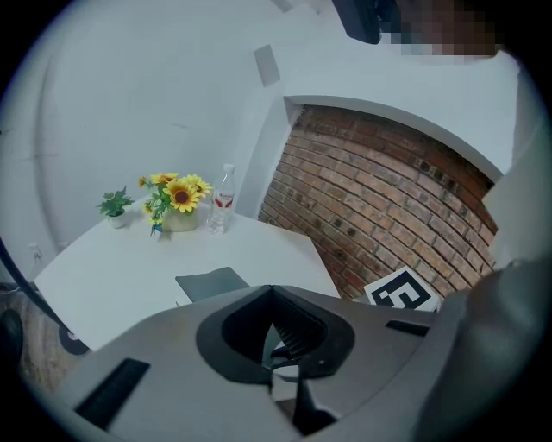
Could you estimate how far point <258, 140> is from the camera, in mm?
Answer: 658 millimetres
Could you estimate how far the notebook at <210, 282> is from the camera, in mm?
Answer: 263 millimetres
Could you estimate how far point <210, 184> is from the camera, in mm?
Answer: 753 millimetres
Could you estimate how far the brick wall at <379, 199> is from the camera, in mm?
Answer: 462 millimetres
